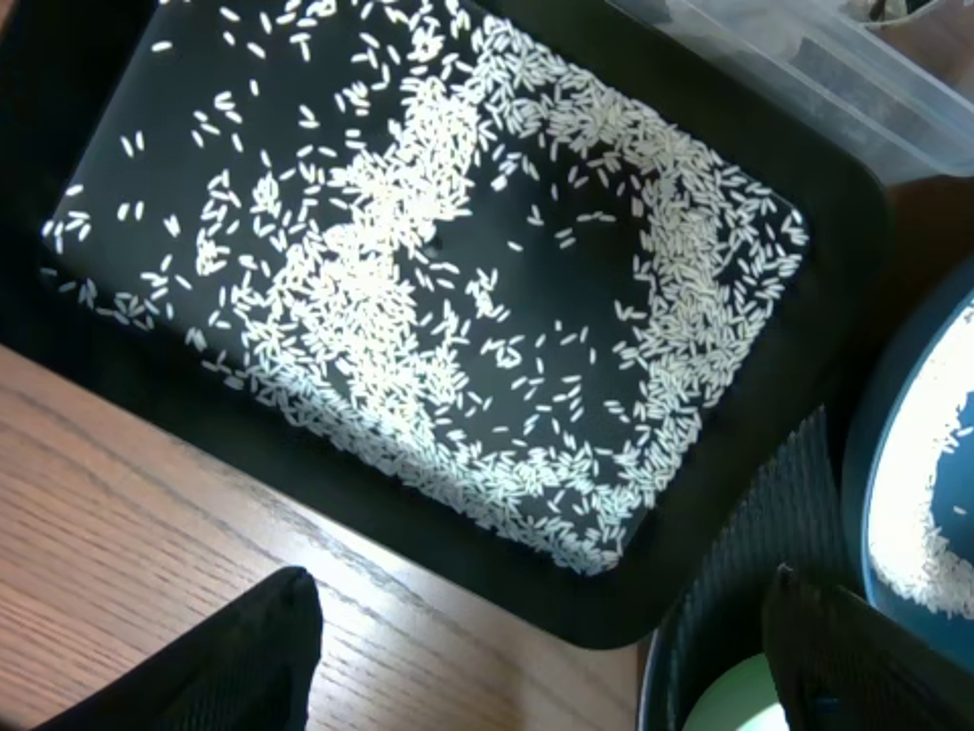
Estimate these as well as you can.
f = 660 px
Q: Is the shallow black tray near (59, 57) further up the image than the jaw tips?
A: yes
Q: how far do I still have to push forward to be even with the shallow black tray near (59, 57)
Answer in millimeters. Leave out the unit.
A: 165
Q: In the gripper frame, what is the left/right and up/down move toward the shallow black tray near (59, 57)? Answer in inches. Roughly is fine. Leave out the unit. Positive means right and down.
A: (-6, -3)
